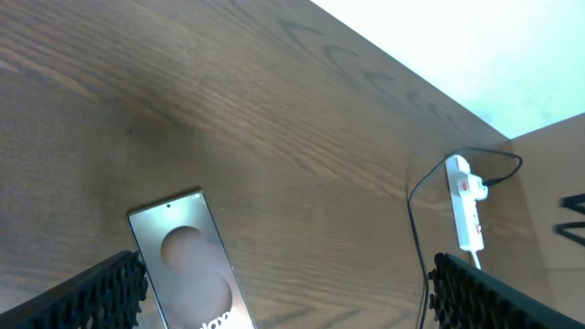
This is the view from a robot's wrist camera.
Operator: Should the end effector go left or right so it's aligned with the phone seen at (x=199, y=298)?
Robot: left
Operator: The phone seen at (x=199, y=298): how far above or below the gripper axis, as the wrist camera sees it? Use cm. No need to be exact. Spell it out.
Robot: down by seventeen centimetres
Operator: Measured only along the gripper's pointing direction, how far away from the fingertips is the phone seen at (x=199, y=298)? Use cm. No need to be exact. Spell it out.
Robot: thirteen centimetres
